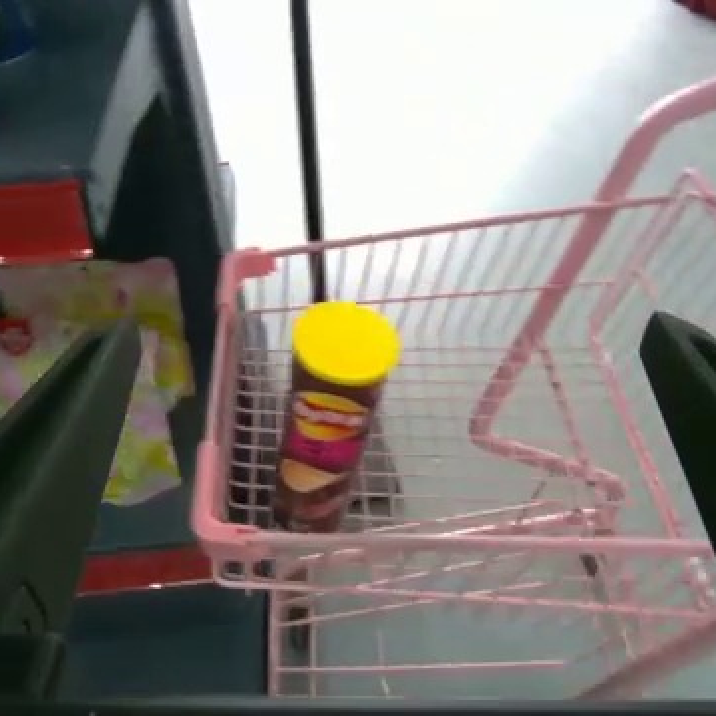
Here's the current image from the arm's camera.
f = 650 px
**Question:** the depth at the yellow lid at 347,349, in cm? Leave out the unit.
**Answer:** 40.8

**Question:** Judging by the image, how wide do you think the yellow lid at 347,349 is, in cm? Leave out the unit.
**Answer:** 6.6

